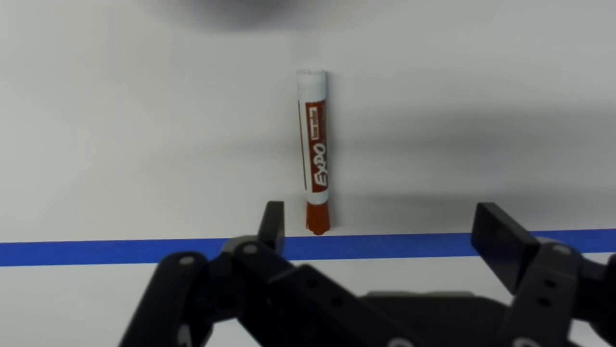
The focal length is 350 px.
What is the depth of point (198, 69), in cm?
22.8
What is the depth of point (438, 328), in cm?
8.4
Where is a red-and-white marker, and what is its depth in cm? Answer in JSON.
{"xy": [311, 78], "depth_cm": 23.1}
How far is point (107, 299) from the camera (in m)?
0.315
